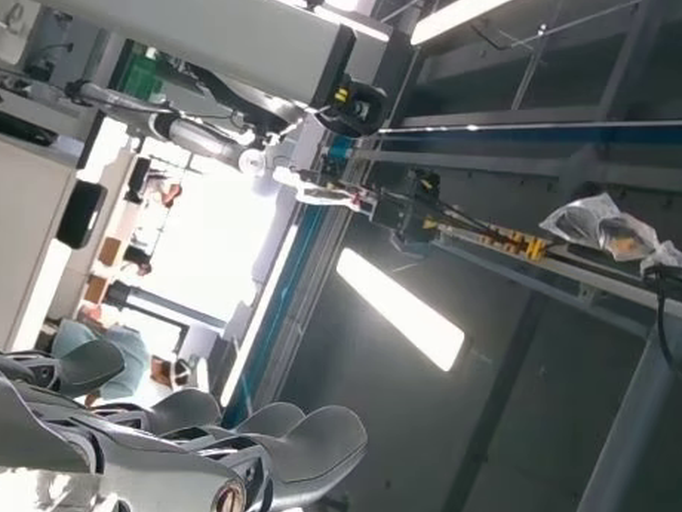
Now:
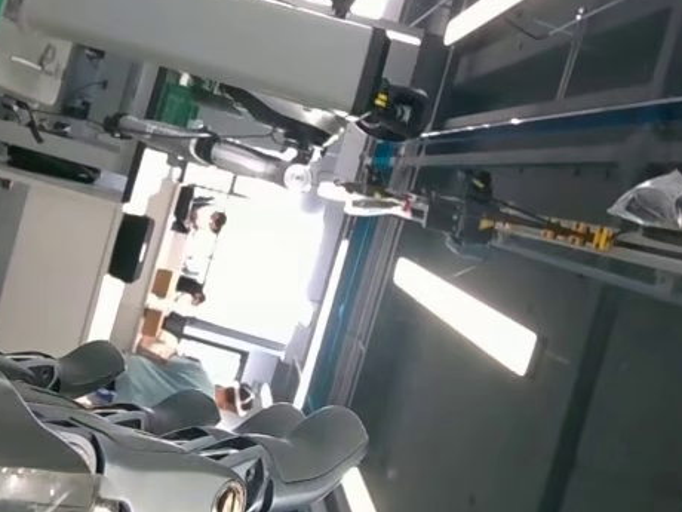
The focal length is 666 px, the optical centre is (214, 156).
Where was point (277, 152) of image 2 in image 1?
[236, 134]
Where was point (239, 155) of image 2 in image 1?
[197, 134]
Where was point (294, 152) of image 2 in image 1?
[252, 136]
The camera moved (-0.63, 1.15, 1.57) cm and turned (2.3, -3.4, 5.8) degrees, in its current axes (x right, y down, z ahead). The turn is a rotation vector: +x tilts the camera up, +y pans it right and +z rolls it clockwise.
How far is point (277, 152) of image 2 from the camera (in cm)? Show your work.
Same point in image 1: (236, 134)
Lens distortion: small
Without the rotation = (236, 134) rotated by (-2.3, 3.4, -5.8) degrees = (275, 157)
Shift in y = 157 − 152 = 5 px, too small to triangulate
Depth ≈ 137.7 cm
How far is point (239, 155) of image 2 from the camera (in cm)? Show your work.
Same point in image 1: (197, 134)
Lens distortion: small
Without the rotation = (197, 134) rotated by (-2.3, 3.4, -5.8) degrees = (236, 161)
Shift in y = 161 − 155 = 6 px, too small to triangulate
Depth ≈ 135.5 cm
